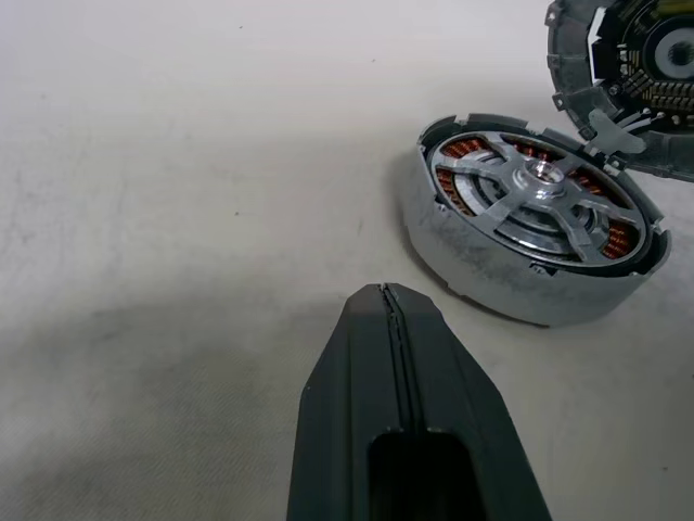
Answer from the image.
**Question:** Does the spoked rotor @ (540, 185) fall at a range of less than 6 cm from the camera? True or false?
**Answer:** False

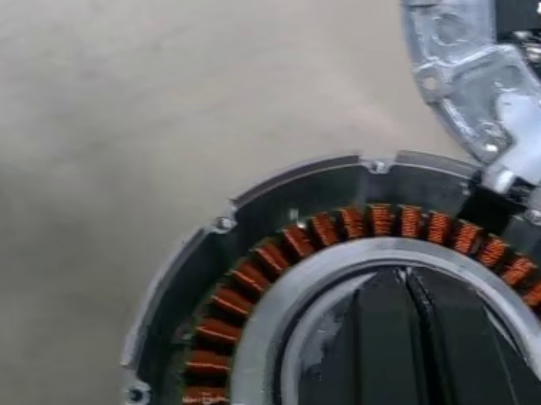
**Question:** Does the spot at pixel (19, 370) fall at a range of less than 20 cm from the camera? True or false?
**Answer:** True

